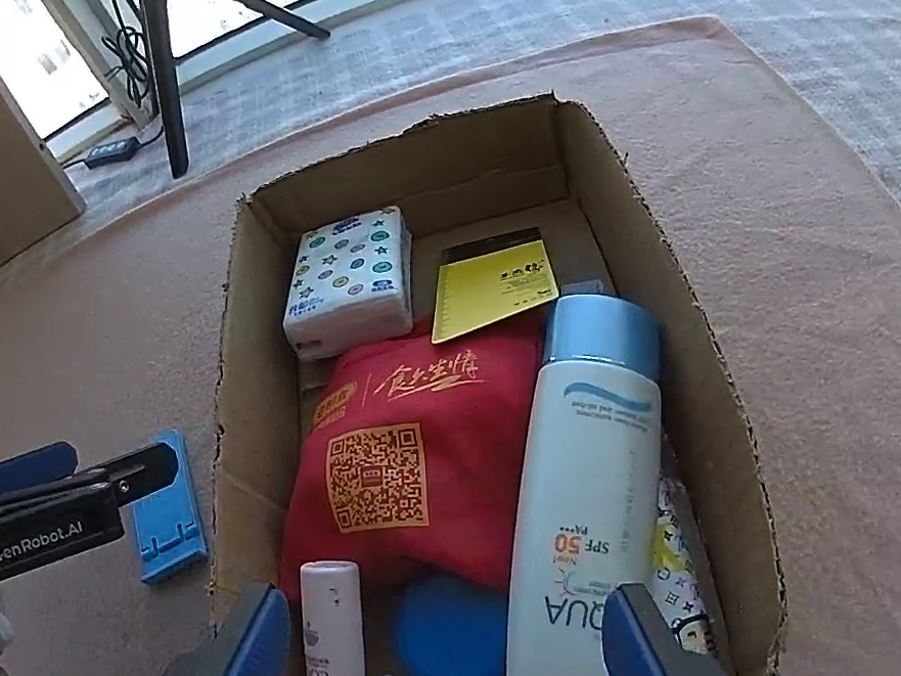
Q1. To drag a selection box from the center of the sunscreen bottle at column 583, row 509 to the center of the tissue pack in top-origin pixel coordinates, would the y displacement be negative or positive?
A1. negative

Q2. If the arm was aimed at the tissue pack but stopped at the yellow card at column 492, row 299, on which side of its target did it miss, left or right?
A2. right

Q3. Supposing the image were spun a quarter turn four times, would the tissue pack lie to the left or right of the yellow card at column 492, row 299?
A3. left

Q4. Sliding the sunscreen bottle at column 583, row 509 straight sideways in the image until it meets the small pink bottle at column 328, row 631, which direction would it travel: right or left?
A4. left

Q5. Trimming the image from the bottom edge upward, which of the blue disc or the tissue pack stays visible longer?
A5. the tissue pack

